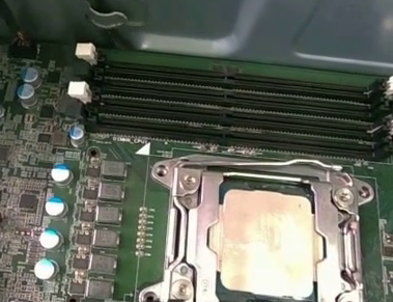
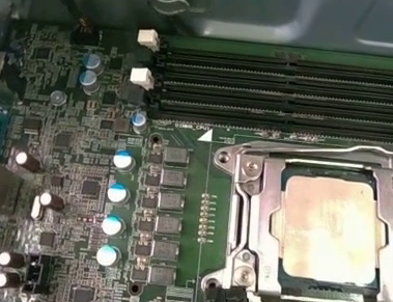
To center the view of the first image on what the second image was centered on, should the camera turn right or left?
Left.
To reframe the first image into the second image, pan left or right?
Left.
